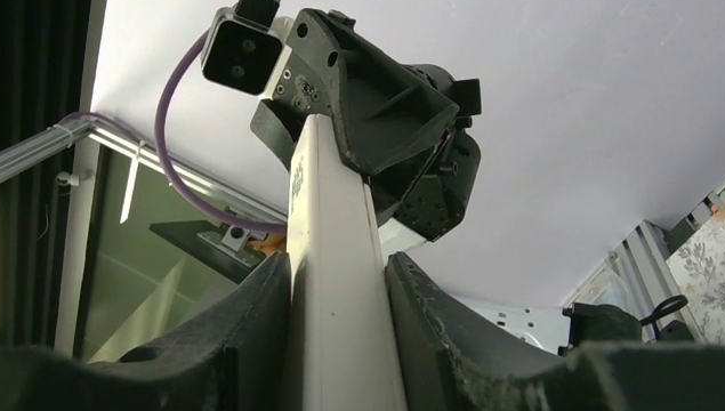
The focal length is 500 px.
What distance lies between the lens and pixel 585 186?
2.480 feet

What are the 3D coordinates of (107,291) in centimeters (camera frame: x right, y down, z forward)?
(-192.1, 65.0, 363.8)

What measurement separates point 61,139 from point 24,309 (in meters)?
2.838

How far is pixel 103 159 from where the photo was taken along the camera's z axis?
3.024 m

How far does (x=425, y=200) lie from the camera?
0.376 metres

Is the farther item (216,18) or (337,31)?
(216,18)

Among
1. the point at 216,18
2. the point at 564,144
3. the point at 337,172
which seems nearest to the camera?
the point at 337,172

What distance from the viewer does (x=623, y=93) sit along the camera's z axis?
67.7cm

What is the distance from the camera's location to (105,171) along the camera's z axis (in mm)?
3066

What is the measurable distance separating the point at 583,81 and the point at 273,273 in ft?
2.216

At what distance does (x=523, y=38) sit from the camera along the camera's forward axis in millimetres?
671

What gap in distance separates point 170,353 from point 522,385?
0.164 feet

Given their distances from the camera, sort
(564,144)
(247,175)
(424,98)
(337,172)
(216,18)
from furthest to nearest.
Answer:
(247,175) → (564,144) → (216,18) → (424,98) → (337,172)

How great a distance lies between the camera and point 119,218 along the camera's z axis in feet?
10.767

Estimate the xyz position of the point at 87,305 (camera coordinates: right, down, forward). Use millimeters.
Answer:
(-2156, 783, 3769)

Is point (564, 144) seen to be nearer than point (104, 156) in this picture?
Yes

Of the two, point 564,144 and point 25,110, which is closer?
point 564,144

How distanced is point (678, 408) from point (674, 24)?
29.03 inches

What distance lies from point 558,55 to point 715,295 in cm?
34.7

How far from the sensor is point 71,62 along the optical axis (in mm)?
2502

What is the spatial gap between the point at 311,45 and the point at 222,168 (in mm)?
682

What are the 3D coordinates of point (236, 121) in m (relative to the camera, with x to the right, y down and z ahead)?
(-0.218, -0.145, 0.844)

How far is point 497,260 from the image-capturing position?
33.80 inches
